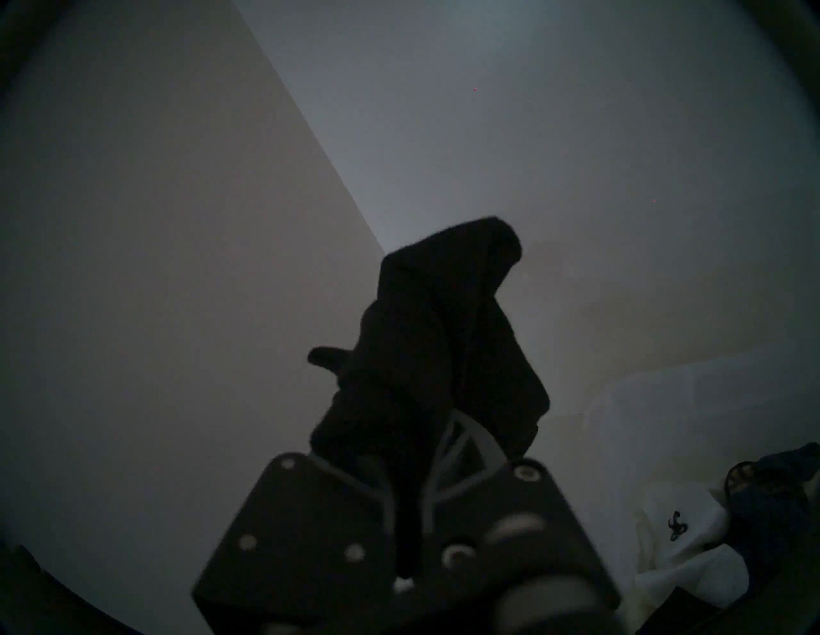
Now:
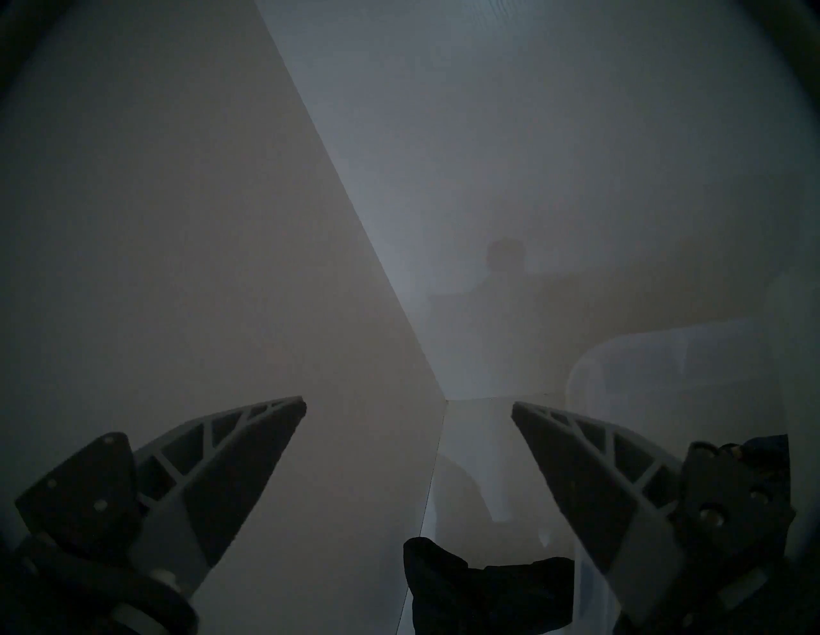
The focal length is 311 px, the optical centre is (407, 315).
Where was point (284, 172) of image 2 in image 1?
[327, 240]
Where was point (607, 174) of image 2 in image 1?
[620, 212]
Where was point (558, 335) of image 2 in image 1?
[588, 359]
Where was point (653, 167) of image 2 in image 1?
[664, 201]
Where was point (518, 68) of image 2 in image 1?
[527, 124]
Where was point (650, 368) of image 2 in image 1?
[662, 402]
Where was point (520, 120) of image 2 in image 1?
[532, 171]
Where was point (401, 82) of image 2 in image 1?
[421, 147]
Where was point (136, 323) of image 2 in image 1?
[223, 392]
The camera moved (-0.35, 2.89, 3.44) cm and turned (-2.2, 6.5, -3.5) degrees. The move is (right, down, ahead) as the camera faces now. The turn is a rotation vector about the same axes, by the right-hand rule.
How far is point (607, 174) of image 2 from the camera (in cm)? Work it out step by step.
Same point in image 1: (620, 212)
Lens distortion: too large to triangulate
Depth ≈ 25.5 cm
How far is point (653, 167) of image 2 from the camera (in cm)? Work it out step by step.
Same point in image 1: (664, 201)
Lens distortion: too large to triangulate
Depth ≈ 23.9 cm
